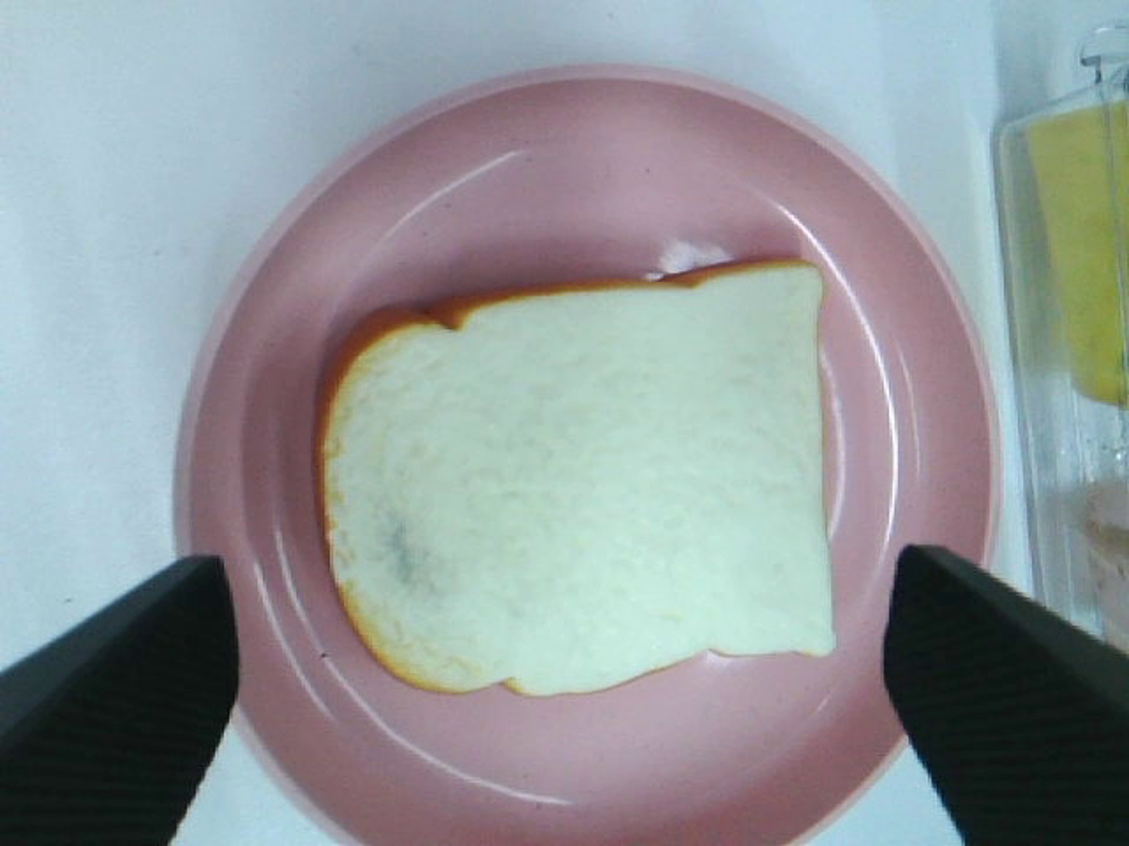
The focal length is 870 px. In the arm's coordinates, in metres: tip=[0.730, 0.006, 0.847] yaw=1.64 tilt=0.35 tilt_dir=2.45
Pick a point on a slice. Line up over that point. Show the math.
Slice: pixel (574, 471)
Where the gripper would land: (460, 476)
Gap right in the image: about 0.028 m
Gap up in the image: about 0.000 m
Image right, in the arm's axes = (cos(yaw), sin(yaw)) = (cos(1.64), sin(1.64)) = (-0.069, 0.998)
Image up, in the arm's axes = (-sin(yaw), cos(yaw)) = (-0.998, -0.069)
Move = gap right * image right + gap up * image up = 0.028 * (-0.069, 0.998) + 0.000 * (-0.998, -0.069) = (-0.002, 0.028) m
Goal = tip + move = (0.730, 0.006) + (-0.002, 0.028) = (0.728, 0.034) m
Length of the move = sqrt((-0.002)^2 + 0.028^2) = 0.028 m
Lined up already (within 0.02 m)? 0.028 >= 0.02, so no
